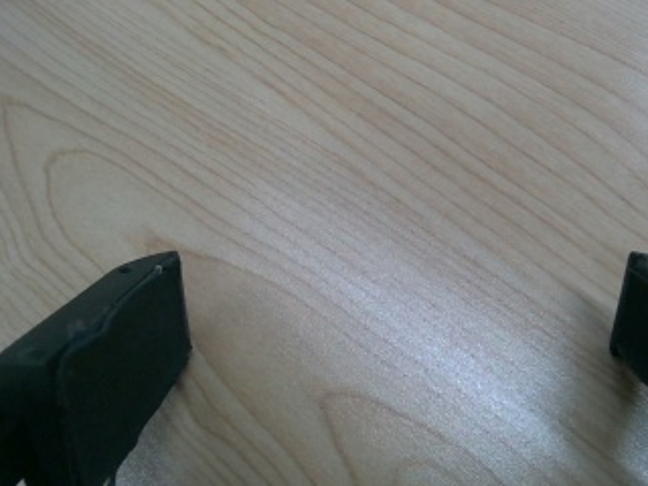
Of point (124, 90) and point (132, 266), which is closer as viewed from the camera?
point (132, 266)

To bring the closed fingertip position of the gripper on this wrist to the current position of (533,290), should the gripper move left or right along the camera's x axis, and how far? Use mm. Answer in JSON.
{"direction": "right", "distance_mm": 31}

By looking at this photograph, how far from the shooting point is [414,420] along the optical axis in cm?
9.0

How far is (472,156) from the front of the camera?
0.385ft

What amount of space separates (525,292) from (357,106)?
0.07 meters

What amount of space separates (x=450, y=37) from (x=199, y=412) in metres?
0.13

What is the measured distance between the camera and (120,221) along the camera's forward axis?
4.59 inches

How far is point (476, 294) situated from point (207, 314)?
6.2 centimetres

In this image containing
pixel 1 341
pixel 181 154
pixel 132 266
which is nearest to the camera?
pixel 132 266

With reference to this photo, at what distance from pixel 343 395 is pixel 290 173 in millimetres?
59

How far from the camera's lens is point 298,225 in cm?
11.2

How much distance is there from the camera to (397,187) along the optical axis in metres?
0.12

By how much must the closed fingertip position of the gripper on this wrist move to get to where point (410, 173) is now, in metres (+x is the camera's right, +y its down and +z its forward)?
(0.005, -0.025, 0.005)

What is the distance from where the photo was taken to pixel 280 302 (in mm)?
103

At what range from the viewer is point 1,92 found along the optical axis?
14.1 centimetres

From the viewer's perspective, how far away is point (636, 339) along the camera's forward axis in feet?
0.24

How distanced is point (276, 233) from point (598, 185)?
8.5 centimetres

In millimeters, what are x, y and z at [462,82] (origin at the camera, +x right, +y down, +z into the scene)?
(42, -49, 130)

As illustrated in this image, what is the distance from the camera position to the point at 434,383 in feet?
0.30

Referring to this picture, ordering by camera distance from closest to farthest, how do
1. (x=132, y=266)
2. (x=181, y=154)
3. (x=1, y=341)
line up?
(x=132, y=266) → (x=1, y=341) → (x=181, y=154)

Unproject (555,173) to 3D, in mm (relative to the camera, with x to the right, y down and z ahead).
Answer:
(62, -19, 113)

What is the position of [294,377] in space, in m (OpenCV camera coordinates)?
(-0.006, 0.029, 0.096)

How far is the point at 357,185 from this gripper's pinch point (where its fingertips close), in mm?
24

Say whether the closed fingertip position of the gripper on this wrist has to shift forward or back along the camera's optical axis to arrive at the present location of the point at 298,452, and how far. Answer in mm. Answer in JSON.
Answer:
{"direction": "back", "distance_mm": 22}

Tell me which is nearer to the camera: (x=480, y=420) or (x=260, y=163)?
(x=480, y=420)

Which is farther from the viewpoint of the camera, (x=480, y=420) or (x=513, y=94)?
(x=513, y=94)

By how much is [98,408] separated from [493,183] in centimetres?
9.9
